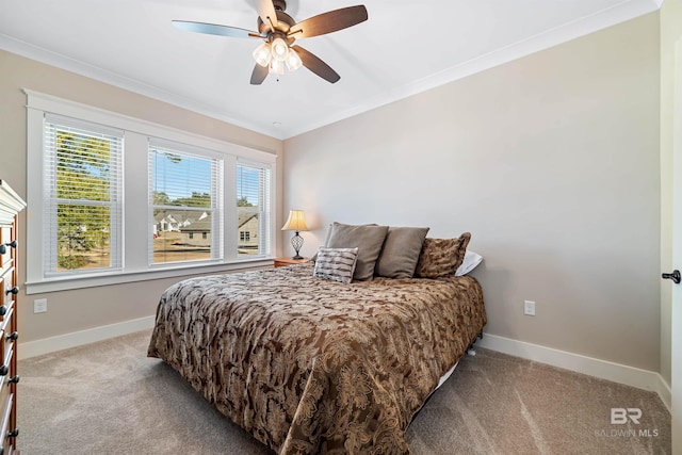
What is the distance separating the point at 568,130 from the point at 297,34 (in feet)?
7.08

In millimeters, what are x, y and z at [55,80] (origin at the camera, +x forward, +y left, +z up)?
(2553, 2576, 1329)

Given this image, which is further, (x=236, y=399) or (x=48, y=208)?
(x=48, y=208)

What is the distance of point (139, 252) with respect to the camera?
305 cm

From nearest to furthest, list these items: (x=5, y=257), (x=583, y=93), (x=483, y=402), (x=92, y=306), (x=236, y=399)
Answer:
(x=5, y=257) → (x=236, y=399) → (x=483, y=402) → (x=583, y=93) → (x=92, y=306)

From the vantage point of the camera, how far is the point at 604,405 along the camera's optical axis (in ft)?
5.73

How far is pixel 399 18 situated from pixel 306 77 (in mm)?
1113

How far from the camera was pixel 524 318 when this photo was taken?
7.89 feet

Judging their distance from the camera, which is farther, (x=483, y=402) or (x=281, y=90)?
(x=281, y=90)

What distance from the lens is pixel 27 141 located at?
2.40 meters

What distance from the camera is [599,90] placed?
210cm

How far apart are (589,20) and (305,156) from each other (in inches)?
127

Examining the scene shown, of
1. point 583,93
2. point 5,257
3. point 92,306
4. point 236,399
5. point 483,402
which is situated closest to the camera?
point 5,257

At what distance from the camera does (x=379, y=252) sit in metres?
2.47

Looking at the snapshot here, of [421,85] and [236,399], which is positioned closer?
[236,399]

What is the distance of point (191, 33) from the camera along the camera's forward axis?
2230 mm

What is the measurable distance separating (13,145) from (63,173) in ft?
1.18

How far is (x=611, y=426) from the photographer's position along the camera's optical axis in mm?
1564

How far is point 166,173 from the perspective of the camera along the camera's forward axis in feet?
10.9

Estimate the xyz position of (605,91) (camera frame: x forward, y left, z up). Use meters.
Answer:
(2.07, -1.94, 1.00)

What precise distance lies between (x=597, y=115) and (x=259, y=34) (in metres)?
2.51

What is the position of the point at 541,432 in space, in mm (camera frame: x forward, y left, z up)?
(1521, -1082, -1102)

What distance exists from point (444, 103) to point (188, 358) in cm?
310
